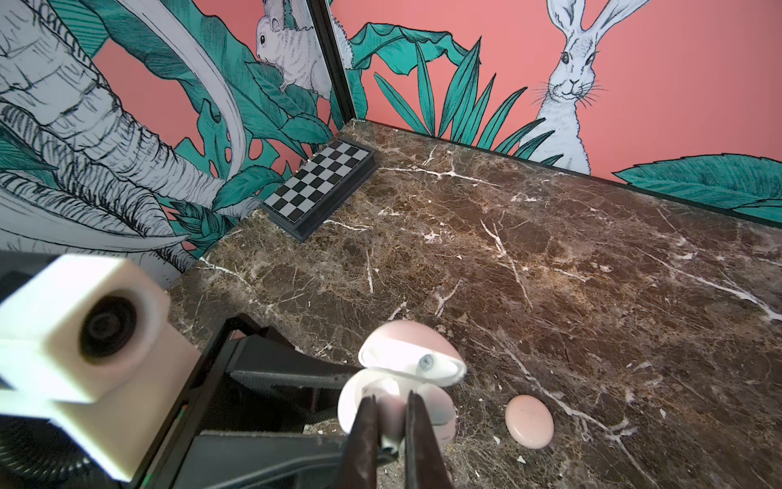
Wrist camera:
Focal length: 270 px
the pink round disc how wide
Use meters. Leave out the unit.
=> 0.05
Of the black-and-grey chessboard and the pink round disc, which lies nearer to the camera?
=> pink round disc
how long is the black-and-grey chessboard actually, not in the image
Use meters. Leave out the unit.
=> 0.25
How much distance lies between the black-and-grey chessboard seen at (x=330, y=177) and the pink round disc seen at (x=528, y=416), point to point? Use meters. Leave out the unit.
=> 0.51
